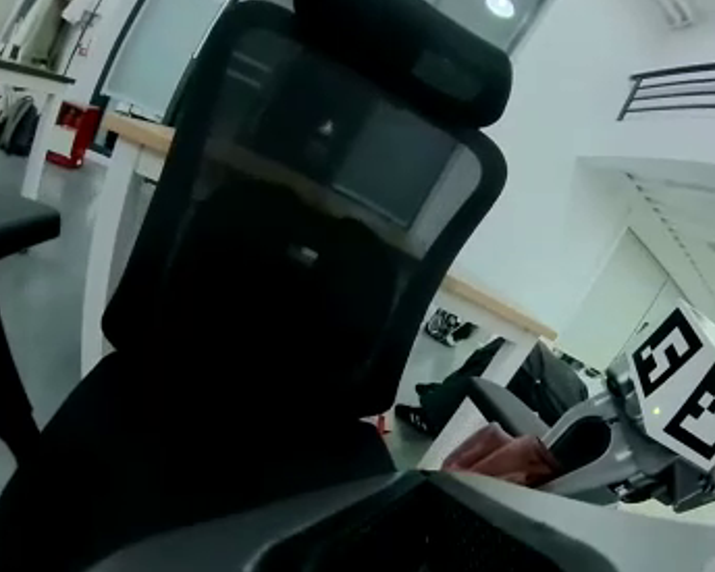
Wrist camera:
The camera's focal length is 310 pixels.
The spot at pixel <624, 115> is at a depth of two thousand four hundred twenty-three millimetres.
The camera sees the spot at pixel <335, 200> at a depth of four hundred fifty-five millimetres.
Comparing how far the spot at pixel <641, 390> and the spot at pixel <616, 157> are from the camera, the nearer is the spot at pixel <641, 390>.
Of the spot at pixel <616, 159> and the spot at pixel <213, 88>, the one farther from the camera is the spot at pixel <616, 159>.
